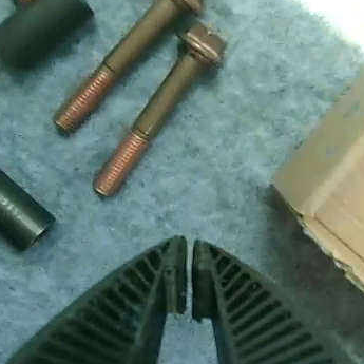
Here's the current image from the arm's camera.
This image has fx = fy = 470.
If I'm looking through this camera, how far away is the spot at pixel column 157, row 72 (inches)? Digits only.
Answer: 7
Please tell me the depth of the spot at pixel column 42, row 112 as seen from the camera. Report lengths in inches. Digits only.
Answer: 7
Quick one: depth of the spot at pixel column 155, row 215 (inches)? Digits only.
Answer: 8
